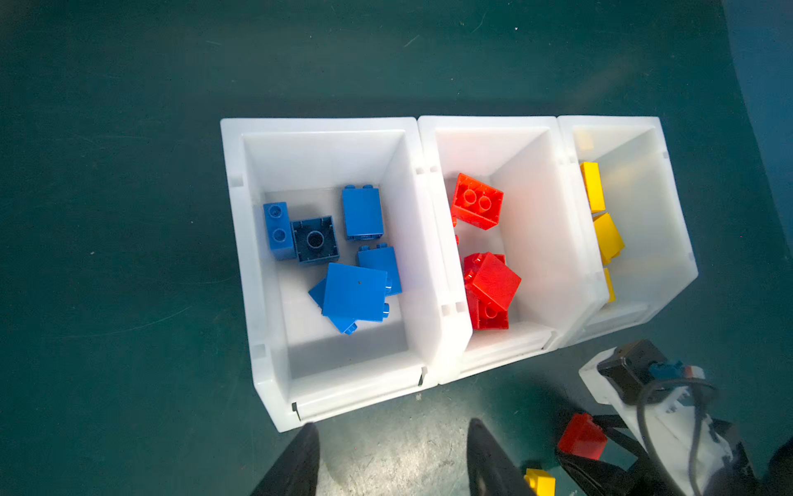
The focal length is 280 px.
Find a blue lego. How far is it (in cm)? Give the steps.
Pixel: (359, 199)
Edge pixels: (360, 188), (365, 239)
Size in pixels = √((365 − 360)² + (239 − 188)²) = 51 px
Physical size ≈ 4.1 cm
Depth = focal length × physical size ÷ size in pixels = 280 × 4.1 ÷ 51 = 22.5 cm
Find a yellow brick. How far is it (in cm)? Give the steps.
Pixel: (590, 171)
Edge pixels: (588, 162), (597, 212)
Size in pixels = √((597 − 588)² + (212 − 162)²) = 51 px
Physical size ≈ 5.0 cm
Depth = focal length × physical size ÷ size in pixels = 280 × 5.0 ÷ 51 = 27.5 cm
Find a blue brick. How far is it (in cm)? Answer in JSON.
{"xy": [276, 214], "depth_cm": 19.4}
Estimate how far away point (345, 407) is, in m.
0.198
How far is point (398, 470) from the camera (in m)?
0.233
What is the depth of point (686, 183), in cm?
36.9
